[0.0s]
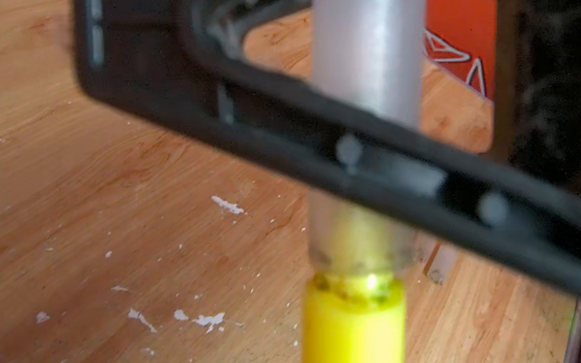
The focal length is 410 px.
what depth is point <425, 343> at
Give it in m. 0.322 m
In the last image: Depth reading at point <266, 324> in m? 0.308 m
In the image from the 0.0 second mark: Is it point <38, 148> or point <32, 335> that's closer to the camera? point <32, 335>
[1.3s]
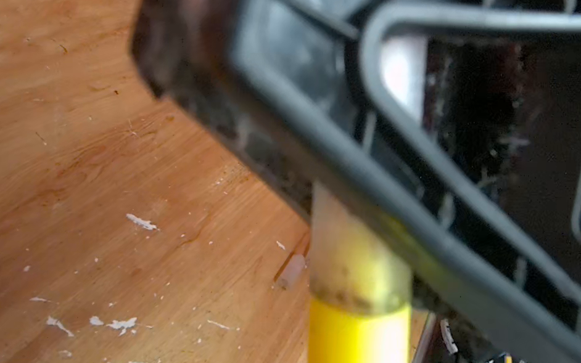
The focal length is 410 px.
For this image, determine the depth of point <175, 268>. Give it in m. 0.402 m
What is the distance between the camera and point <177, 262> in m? 0.407 m
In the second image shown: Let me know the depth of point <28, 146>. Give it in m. 0.417 m
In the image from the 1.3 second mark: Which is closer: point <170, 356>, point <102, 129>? point <170, 356>
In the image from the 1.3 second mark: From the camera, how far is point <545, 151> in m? 0.065 m
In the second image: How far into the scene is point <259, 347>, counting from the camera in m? 0.389 m
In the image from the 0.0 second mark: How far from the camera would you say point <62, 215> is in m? 0.324 m
